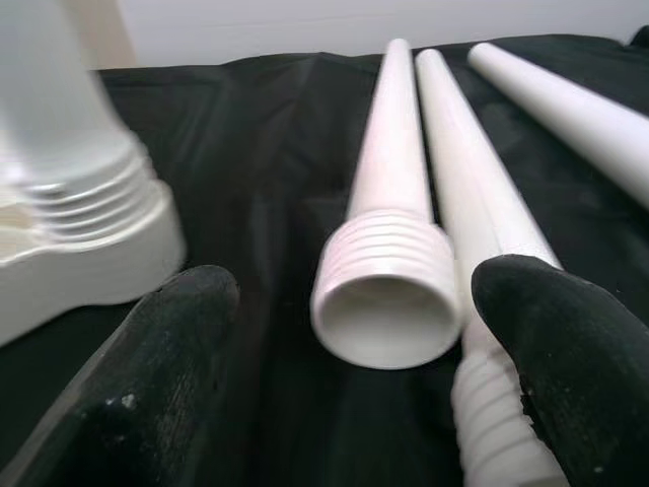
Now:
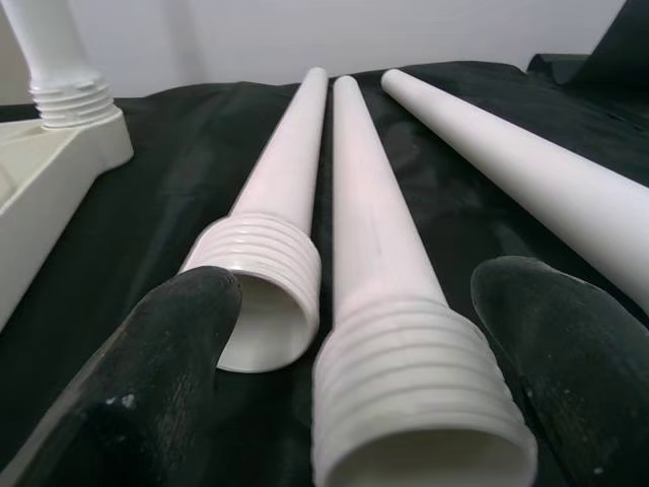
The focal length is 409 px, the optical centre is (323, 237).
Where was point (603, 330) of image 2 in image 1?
on the gripper
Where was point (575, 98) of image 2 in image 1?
out of view
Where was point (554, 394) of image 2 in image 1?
on the gripper
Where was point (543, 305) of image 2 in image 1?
on the gripper
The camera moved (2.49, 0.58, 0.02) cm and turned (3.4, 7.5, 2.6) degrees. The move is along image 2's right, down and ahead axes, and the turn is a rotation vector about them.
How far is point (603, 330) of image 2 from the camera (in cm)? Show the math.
In image 1: it moves with the camera, so can't triangulate
Depth ≈ 6.4 cm
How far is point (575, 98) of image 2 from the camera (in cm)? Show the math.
In image 1: out of view, so can't triangulate
Depth ≈ 38.6 cm
